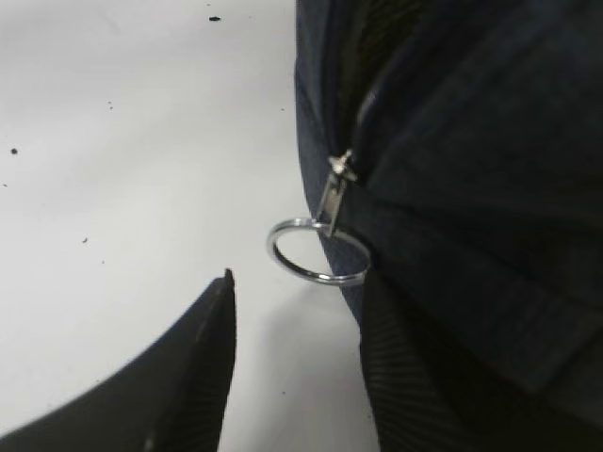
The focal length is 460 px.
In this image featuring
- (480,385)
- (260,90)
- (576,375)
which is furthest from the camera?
(260,90)

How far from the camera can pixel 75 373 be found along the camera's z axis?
160 mm

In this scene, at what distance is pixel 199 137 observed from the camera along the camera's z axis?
22.1 cm

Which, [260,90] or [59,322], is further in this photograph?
[260,90]

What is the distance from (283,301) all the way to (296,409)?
38mm

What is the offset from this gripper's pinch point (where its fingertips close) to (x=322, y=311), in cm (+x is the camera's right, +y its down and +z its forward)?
(0.8, 1.4, 5.5)

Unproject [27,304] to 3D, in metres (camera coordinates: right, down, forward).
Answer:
(-0.103, 0.036, 0.174)

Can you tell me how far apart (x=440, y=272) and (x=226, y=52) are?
0.20 metres

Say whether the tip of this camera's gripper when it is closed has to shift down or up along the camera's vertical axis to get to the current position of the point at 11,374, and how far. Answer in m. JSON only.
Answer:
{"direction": "down", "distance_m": 0.032}

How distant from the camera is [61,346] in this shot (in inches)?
6.49

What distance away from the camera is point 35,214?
0.20 m

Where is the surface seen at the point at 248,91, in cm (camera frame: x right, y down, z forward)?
(-2.9, -6.1, 24.0)

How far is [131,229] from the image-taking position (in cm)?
19.2

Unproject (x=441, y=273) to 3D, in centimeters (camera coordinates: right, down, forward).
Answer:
(2.8, 1.3, 9.6)

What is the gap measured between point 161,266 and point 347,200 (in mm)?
106

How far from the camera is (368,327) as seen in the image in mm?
118

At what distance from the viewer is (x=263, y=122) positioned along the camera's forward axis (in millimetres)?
227

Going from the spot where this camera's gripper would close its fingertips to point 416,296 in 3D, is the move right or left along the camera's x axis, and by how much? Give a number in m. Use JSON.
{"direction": "right", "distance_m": 0.027}

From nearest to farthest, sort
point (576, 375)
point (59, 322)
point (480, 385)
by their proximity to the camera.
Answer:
point (480, 385) → point (576, 375) → point (59, 322)

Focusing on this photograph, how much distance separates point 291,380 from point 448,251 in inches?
3.74

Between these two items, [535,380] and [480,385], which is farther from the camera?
[535,380]

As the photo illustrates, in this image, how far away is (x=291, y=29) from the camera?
0.27m

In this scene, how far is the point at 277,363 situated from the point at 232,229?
0.187ft

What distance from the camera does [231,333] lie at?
0.11m

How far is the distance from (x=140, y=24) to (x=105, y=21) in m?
0.02

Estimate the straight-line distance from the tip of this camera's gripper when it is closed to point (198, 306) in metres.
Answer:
0.03
